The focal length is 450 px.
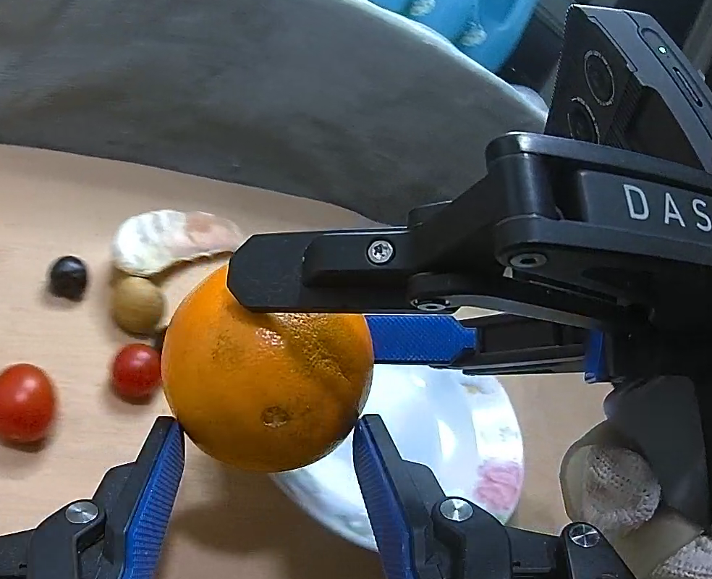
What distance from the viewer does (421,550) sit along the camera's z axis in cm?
7.0

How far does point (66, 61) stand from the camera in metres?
0.24

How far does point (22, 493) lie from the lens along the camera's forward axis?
0.12m

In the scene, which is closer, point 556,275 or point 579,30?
point 556,275

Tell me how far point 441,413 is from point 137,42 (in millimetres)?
325

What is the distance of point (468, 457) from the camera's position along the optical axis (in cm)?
24.0

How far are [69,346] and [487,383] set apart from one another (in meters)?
0.24

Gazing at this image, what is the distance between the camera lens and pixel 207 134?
329 mm

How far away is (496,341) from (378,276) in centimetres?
8.4

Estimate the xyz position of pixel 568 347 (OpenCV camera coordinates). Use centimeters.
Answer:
(7.3, 1.8, 13.9)

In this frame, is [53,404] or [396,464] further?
[53,404]

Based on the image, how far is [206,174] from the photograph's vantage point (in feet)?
1.17

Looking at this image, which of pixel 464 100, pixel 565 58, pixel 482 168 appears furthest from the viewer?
pixel 482 168

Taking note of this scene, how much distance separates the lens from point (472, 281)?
79 millimetres

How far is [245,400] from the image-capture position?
103mm

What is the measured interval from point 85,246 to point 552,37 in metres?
1.54

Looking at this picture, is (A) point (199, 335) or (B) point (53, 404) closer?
(A) point (199, 335)

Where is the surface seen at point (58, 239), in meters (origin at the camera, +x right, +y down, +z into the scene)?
(-0.175, -0.033, 0.222)

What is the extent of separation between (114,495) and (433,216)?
0.08 metres

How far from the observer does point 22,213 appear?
220mm

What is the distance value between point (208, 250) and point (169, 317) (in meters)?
0.06

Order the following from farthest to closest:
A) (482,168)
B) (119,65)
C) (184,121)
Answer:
(482,168), (184,121), (119,65)

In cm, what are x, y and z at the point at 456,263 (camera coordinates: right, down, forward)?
(1.8, -0.5, 7.9)
